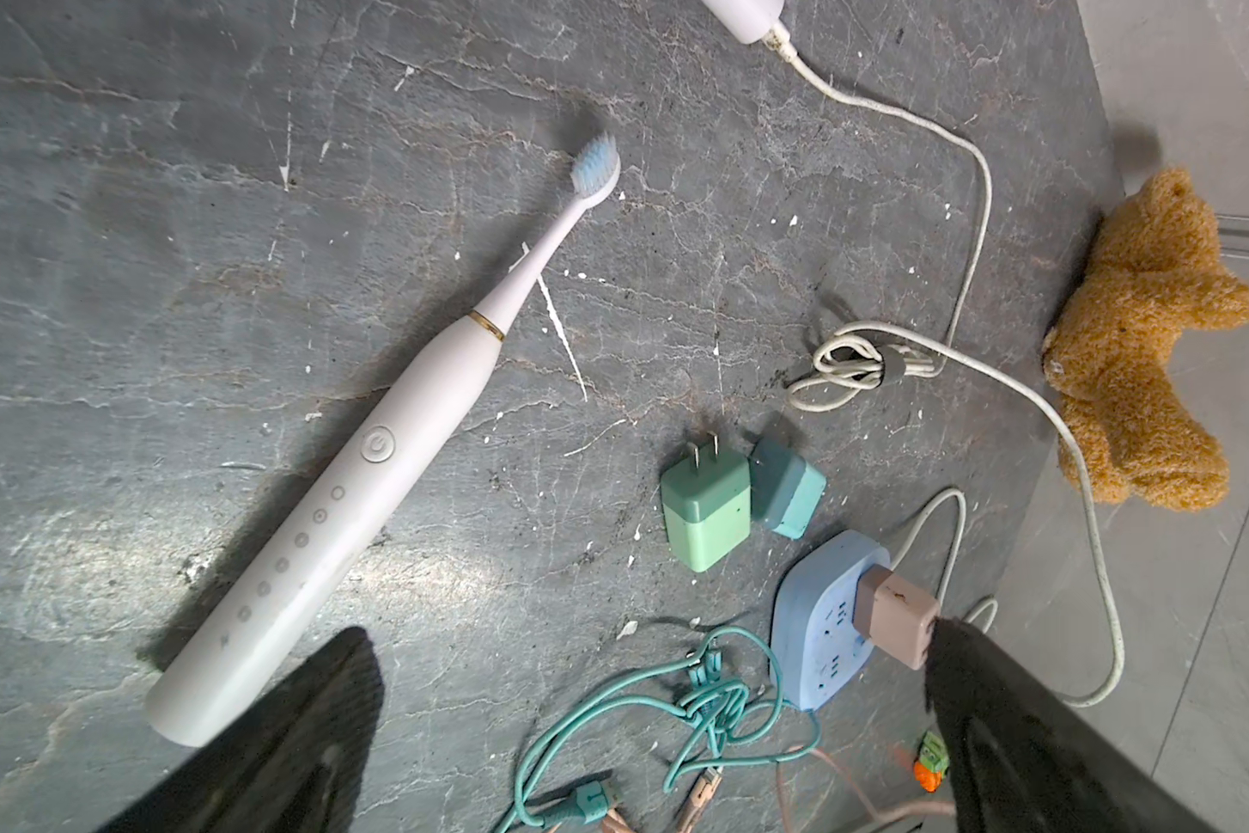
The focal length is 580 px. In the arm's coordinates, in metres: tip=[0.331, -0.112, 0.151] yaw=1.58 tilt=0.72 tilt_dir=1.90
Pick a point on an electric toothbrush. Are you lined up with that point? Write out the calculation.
Electric toothbrush: at (232, 656)
Spot straight below the gripper: (419, 432)
Gap right in the picture ≈ -0.055 m
Gap up in the picture ≈ -0.049 m
Picture right, in the arm's axes = (cos(yaw), sin(yaw)) = (cos(1.58), sin(1.58)) = (-0.009, 1.000)
Picture up, in the arm's axes = (-sin(yaw), cos(yaw)) = (-1.000, -0.009)
Move = gap right · picture right + gap up · picture up = -0.055 · (-0.009, 1.000) + (-0.049) · (-1.000, -0.009) = (0.049, -0.055) m
Goal = tip + move = (0.331, -0.112) + (0.049, -0.055) = (0.380, -0.167) m
Length of the move = √(0.049² + (-0.055)²) = 0.074 m
Lined up (within 0.02 m)? 0.074 ≥ 0.02, so no
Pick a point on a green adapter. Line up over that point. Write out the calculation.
Green adapter: at (707, 480)
Spot straight below the gripper: (419, 432)
Gap right in the picture ≈ 0.127 m
Gap up in the picture ≈ -0.058 m
Picture right, in the arm's axes = (cos(yaw), sin(yaw)) = (cos(1.58), sin(1.58)) = (-0.009, 1.000)
Picture up, in the arm's axes = (-sin(yaw), cos(yaw)) = (-1.000, -0.009)
Move = gap right · picture right + gap up · picture up = 0.127 · (-0.009, 1.000) + (-0.058) · (-1.000, -0.009) = (0.057, 0.128) m
Goal = tip + move = (0.331, -0.112) + (0.057, 0.128) = (0.388, 0.016) m
Length of the move = √(0.057² + 0.128²) = 0.140 m
Lined up before moving (within 0.02 m)? 0.140 ≥ 0.02, so no
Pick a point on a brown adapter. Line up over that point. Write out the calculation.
Brown adapter: at (896, 609)
Spot straight below the gripper: (419, 432)
Gap right in the picture ≈ 0.262 m
Gap up in the picture ≈ -0.175 m
Picture right, in the arm's axes = (cos(yaw), sin(yaw)) = (cos(1.58), sin(1.58)) = (-0.009, 1.000)
Picture up, in the arm's axes = (-sin(yaw), cos(yaw)) = (-1.000, -0.009)
Move = gap right · picture right + gap up · picture up = 0.262 · (-0.009, 1.000) + (-0.175) · (-1.000, -0.009) = (0.173, 0.264) m
Goal = tip + move = (0.331, -0.112) + (0.173, 0.264) = (0.504, 0.152) m
Length of the move = √(0.173² + 0.264²) = 0.316 m
Lined up before moving (within 0.02 m)? 0.316 ≥ 0.02, so no
